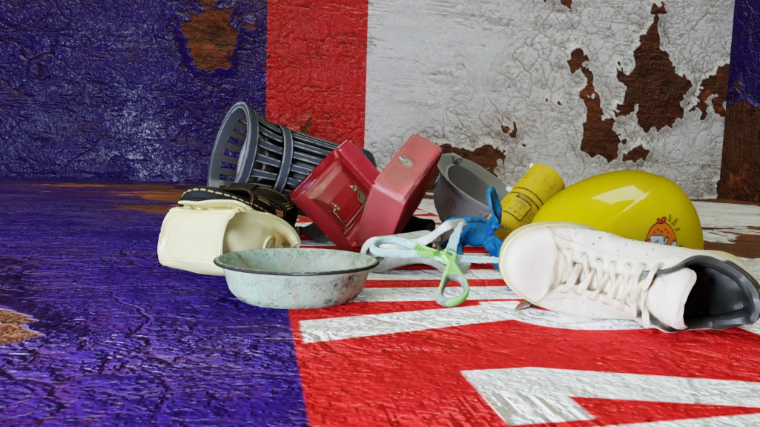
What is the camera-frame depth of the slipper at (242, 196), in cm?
93.1
